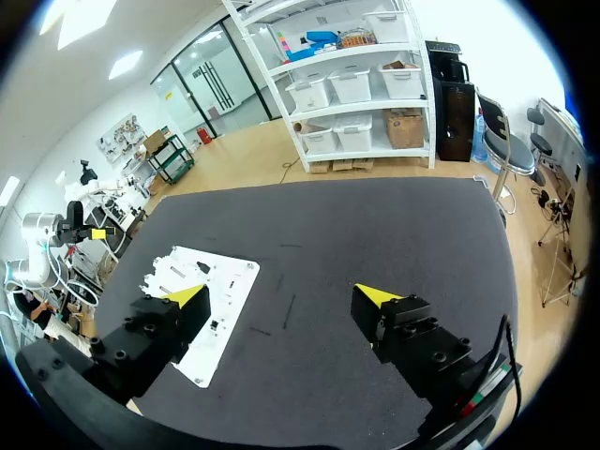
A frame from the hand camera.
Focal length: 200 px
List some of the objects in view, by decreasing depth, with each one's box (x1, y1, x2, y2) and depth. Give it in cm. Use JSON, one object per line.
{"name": "red fire extinguisher", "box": [197, 128, 212, 144], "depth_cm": 325.6}
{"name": "brown cardboard box", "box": [143, 130, 166, 155], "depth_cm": 252.9}
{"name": "brown cardboard box", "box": [309, 161, 330, 173], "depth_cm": 163.5}
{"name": "brown cardboard box", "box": [352, 158, 374, 170], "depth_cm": 144.9}
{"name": "white plastic bin", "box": [299, 117, 338, 155], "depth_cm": 140.5}
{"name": "white metal shelf", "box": [306, 133, 429, 162], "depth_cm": 131.4}
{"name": "white plastic bin", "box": [334, 113, 372, 152], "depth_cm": 126.1}
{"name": "white plastic bin", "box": [286, 73, 331, 112], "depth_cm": 112.9}
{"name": "brown cardboard box", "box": [383, 108, 424, 149], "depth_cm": 109.2}
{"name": "white metal shelf", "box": [290, 91, 428, 121], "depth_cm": 101.0}
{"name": "white plastic bin", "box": [328, 65, 371, 103], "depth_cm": 99.8}
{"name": "white plastic bin", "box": [379, 65, 424, 99], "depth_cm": 85.6}
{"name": "white plastic panel", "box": [141, 247, 260, 388], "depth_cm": 34.5}

